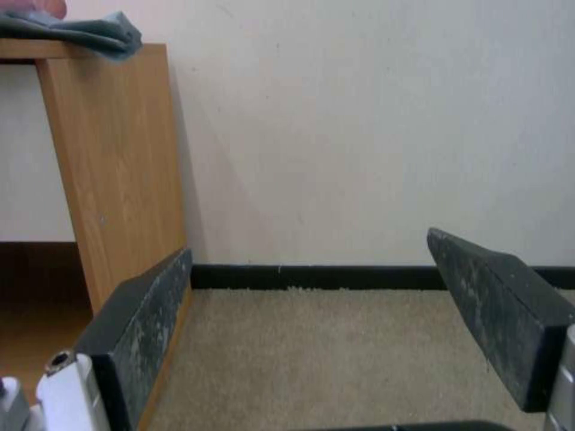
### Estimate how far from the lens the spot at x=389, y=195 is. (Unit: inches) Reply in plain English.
Approximately 27.5 in.

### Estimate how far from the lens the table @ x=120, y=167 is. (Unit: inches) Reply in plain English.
Approximately 16.2 in.

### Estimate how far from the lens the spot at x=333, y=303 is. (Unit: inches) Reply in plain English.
Approximately 29.4 in.

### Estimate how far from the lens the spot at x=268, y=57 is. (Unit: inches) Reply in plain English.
Approximately 23.4 in.

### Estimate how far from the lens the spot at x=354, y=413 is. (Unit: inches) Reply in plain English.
Approximately 21.1 in.

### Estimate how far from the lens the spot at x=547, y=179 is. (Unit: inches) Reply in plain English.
Approximately 27.0 in.

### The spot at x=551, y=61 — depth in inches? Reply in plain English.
Roughly 23.6 in from the viewpoint.

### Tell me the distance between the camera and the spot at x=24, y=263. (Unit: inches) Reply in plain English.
26.6 in from the camera.

